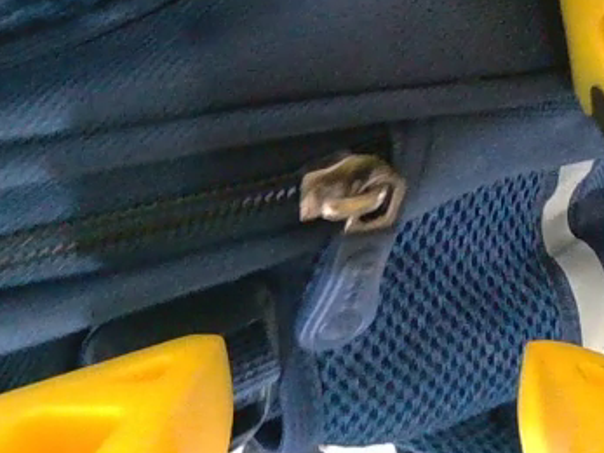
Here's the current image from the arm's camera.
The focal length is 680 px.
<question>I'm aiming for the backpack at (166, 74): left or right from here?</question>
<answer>left</answer>
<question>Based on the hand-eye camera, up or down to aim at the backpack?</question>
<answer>up</answer>
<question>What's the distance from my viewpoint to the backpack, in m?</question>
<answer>0.082 m</answer>
